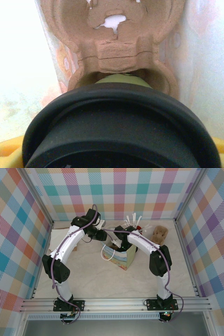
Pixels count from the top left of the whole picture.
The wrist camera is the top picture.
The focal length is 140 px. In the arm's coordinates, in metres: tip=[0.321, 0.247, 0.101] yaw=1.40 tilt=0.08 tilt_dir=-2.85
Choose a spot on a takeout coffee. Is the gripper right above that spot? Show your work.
Takeout coffee: at (119, 126)
Where the gripper would land: (114, 86)
Error right in the picture ≈ 0.003 m
Error up in the picture ≈ 0.035 m (measured in the arm's xy plane; from this camera angle, the point appears below the landing spot)
Picture right, in the arm's axes = (cos(yaw), sin(yaw)) = (cos(1.40), sin(1.40)) = (0.170, 0.985)
Picture up, in the arm's axes = (-sin(yaw), cos(yaw)) = (-0.985, 0.170)
Move = error right · picture right + error up · picture up = 0.003 · (0.170, 0.985) + 0.035 · (-0.985, 0.170) = (-0.034, 0.009) m
Target = tip + move = (0.321, 0.247) + (-0.034, 0.009) = (0.287, 0.256) m
Distance to move = √((-0.034)² + 0.009²) = 0.035 m
Lined up (within 0.02 m)? 0.035 ≥ 0.02, so no
